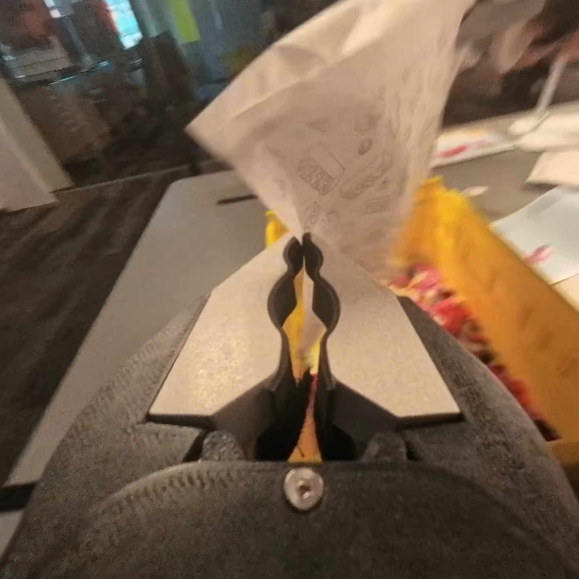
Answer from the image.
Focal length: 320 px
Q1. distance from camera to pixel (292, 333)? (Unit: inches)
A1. 12.5

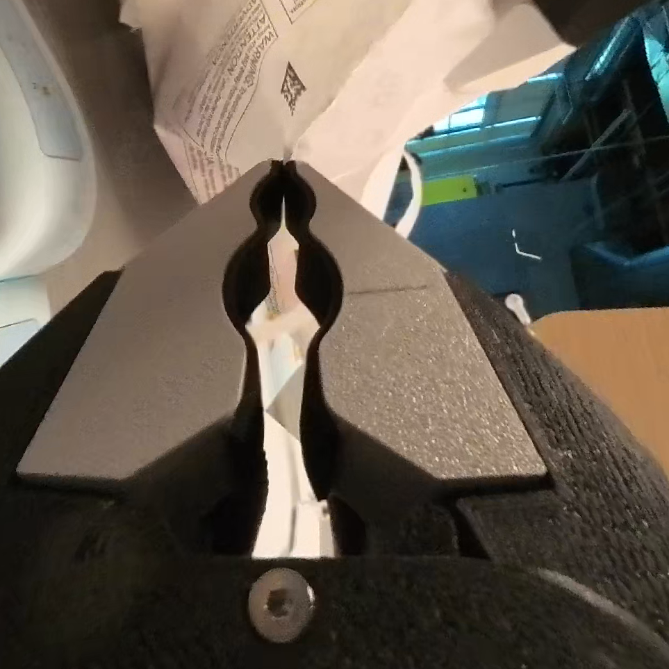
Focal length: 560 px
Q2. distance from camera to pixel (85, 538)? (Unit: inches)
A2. 2.5

